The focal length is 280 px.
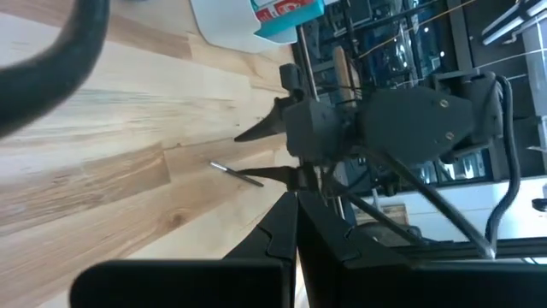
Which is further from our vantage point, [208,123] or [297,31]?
[297,31]

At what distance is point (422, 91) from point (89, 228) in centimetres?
26.1

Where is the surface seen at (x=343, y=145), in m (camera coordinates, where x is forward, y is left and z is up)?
(0.272, -0.067, 0.011)

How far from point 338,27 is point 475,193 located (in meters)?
3.27

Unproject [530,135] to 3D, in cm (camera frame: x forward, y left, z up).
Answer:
(390.7, -363.8, 30.1)

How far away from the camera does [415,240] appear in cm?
72.3

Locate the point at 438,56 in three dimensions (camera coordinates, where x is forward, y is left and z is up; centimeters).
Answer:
(392.2, -233.8, 142.5)

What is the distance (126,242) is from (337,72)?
1916mm

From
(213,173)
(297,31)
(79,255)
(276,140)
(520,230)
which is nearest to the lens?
(79,255)

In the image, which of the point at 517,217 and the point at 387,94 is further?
the point at 517,217

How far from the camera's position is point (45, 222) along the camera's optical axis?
0.551 feet

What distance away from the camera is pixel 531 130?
3.90m

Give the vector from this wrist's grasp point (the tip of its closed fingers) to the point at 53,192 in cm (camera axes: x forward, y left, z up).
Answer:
(6.5, 15.2, -0.4)

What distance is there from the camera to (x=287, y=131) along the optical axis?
25.5cm

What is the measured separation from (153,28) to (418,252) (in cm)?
76.4

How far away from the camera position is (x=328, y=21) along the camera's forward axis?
4.44 metres

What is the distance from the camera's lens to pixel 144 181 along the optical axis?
24.0cm

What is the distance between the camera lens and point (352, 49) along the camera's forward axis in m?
4.15

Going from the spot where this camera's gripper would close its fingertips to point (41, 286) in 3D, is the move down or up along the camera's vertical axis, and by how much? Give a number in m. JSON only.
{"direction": "down", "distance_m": 0.057}

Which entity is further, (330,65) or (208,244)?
(330,65)

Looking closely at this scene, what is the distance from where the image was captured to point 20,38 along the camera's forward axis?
17.5 centimetres

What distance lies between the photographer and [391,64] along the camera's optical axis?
4152mm

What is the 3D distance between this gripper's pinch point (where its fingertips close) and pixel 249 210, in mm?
294

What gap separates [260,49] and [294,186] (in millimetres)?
277

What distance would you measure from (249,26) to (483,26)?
467.6 cm

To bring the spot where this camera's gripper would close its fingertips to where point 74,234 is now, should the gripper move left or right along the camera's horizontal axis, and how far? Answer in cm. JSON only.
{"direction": "left", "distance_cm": 14.3}

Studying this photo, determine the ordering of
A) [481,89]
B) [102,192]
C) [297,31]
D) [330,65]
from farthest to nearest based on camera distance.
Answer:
[330,65] → [297,31] → [481,89] → [102,192]
